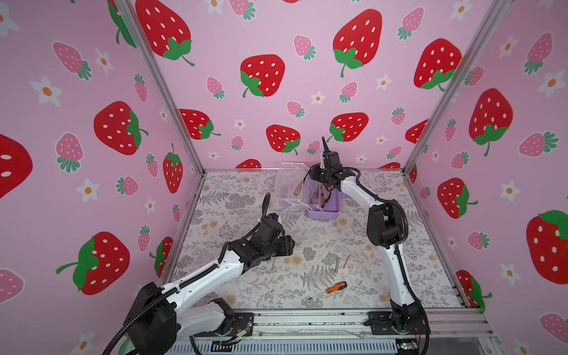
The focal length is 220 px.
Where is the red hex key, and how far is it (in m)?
(345, 264), 0.894 m
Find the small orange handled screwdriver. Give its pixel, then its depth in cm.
(343, 284), 82.5 cm
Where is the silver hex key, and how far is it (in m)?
(349, 278), 0.857 m
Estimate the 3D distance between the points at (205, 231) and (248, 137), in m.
0.512
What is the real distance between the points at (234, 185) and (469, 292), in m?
1.141
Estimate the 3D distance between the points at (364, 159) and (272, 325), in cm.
93.7
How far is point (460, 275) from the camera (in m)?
0.883
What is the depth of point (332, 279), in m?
0.859
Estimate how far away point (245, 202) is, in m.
1.102
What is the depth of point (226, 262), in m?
0.531
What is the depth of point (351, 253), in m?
0.930
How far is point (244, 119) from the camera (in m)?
1.040
